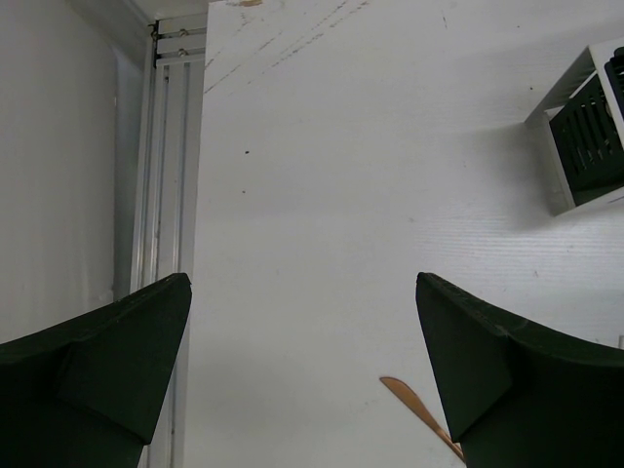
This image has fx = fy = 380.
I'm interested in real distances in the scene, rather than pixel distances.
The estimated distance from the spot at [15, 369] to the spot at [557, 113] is 44.0 cm.
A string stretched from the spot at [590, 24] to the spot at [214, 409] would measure 58.0 cm.
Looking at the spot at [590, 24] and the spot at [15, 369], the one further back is the spot at [590, 24].
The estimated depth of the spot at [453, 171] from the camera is 40.8 cm.
